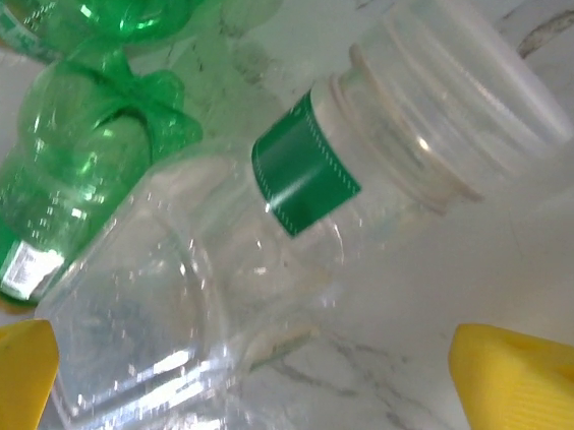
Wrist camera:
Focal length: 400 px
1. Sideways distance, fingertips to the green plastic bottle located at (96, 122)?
Left 5.1 centimetres.
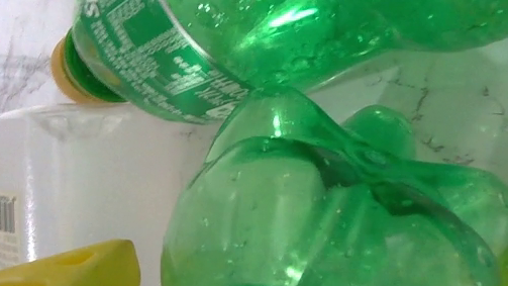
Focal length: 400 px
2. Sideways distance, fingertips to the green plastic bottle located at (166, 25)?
Left 2.5 centimetres.
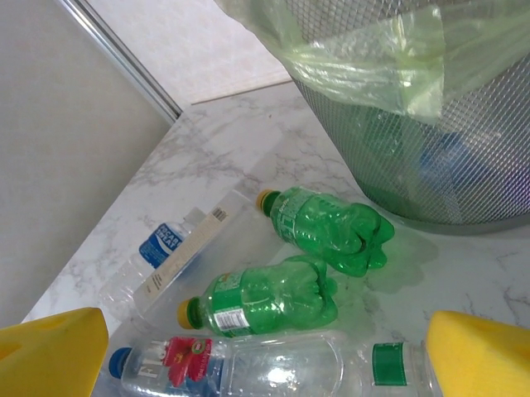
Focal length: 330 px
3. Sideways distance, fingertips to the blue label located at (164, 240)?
Left 12.5 centimetres.
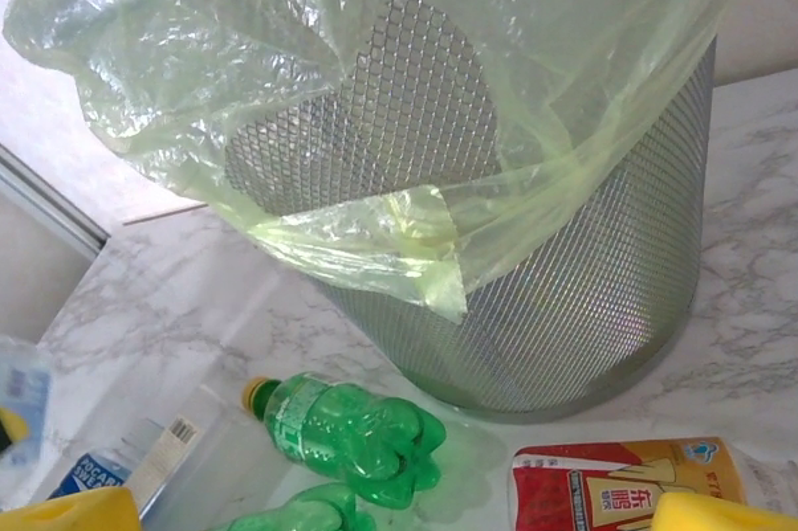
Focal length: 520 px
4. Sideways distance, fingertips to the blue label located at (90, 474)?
Left 22.0 centimetres.
